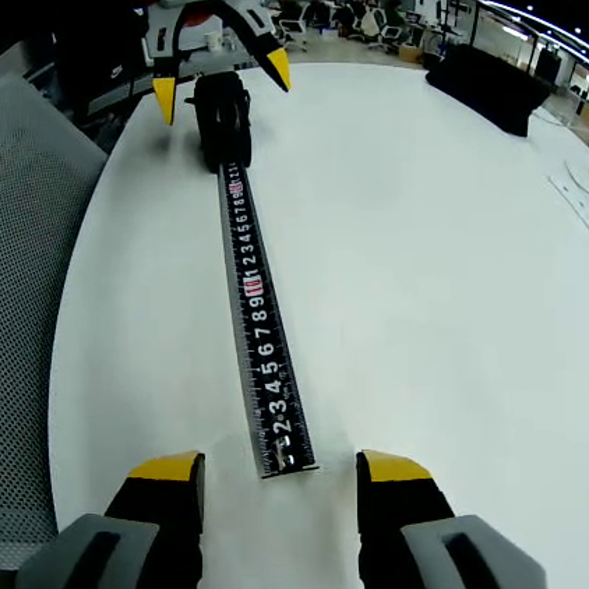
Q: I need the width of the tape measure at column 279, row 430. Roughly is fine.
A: 3 centimetres
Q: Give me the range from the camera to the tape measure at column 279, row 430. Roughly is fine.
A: 13 centimetres
